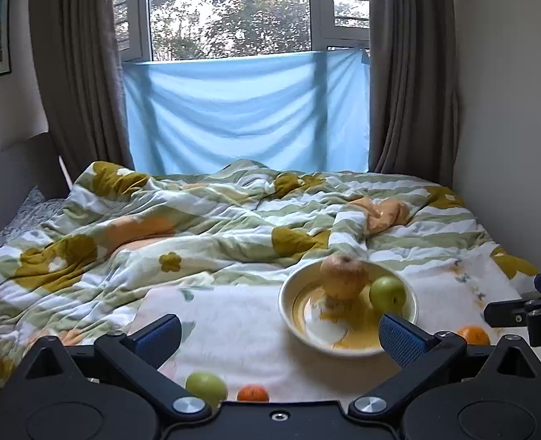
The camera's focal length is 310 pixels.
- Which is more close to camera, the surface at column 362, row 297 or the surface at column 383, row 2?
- The surface at column 362, row 297
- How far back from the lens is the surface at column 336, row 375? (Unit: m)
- 0.329 m
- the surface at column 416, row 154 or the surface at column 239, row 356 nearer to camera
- The surface at column 239, row 356
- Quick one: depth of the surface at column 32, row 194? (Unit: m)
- 1.124 m
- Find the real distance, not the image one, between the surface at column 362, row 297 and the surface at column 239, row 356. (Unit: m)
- 0.199 m
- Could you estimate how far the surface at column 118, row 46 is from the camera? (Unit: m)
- 1.176 m
